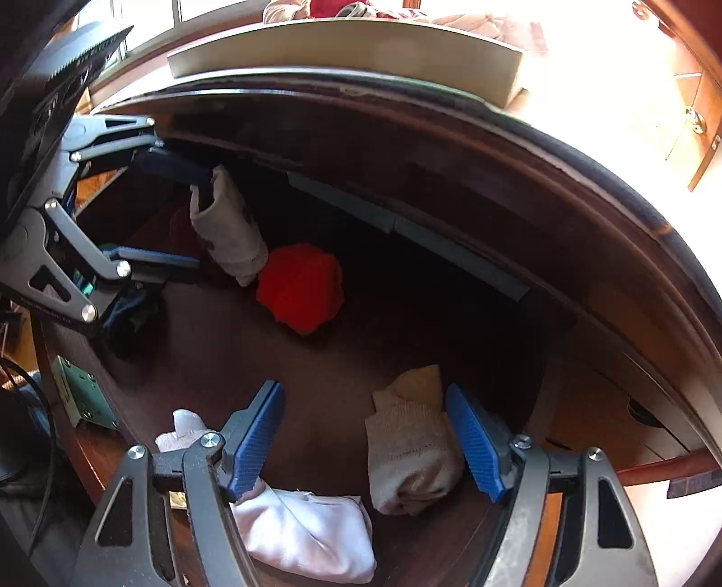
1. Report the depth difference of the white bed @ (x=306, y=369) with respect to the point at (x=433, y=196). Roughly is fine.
This image doesn't seem to have a white bed in it.
2. what depth is the point at (x=374, y=311) at
Roughly is fine.
I'd say 11 in.
3. Give a pixel on a red roll, and its distance along the optical axis in inches.
(x=300, y=289), 9 in
4. Tell me the distance from the camera to the point at (x=507, y=498). Roughly is fine.
Depth: 2 in.
